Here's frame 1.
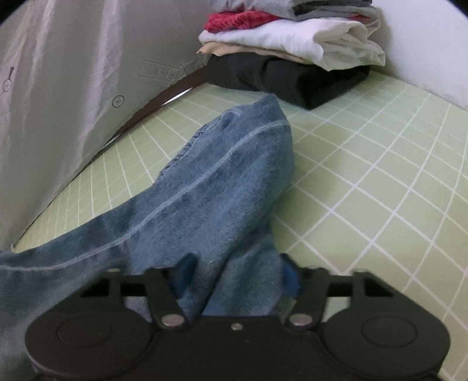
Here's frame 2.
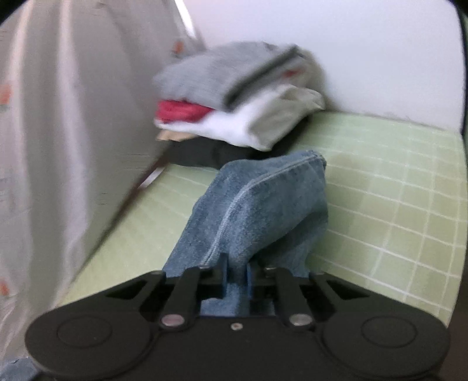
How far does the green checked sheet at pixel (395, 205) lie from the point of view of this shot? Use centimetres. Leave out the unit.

22.6

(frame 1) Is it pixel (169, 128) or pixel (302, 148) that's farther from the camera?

pixel (169, 128)

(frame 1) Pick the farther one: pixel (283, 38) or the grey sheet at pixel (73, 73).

grey sheet at pixel (73, 73)

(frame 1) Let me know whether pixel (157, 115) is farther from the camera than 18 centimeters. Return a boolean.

true

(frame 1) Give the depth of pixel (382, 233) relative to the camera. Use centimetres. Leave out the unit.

15.0

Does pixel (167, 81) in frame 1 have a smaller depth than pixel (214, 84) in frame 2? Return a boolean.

false

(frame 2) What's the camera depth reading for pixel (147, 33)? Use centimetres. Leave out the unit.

38.1

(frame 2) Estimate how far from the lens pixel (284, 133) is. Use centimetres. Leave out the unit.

35.4

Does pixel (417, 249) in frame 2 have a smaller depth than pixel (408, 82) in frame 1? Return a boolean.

true

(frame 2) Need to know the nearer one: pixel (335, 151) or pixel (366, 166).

pixel (366, 166)

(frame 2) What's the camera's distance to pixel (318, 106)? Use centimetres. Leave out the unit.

38.4

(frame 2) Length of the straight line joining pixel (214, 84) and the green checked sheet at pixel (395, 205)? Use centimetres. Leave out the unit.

29.9

